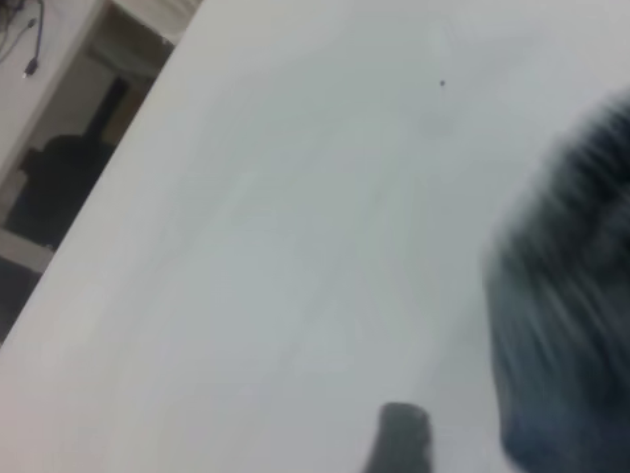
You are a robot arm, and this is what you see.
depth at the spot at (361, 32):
20.4 in
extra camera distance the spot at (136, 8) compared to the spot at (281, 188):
15.4 in
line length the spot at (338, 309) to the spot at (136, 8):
23.5 in
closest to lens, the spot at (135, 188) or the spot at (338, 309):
the spot at (338, 309)
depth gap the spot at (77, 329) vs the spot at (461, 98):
9.1 in
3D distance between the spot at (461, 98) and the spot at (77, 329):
15.0 in
